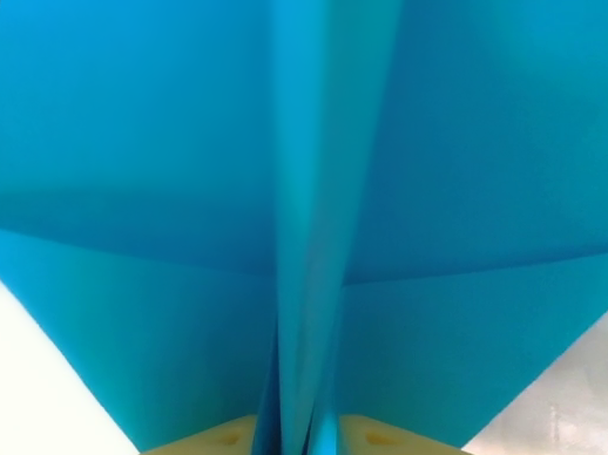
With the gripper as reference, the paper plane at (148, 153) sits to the left.
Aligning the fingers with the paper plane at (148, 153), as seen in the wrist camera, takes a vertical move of 54 mm up.
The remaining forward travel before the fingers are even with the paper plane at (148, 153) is 17 mm.
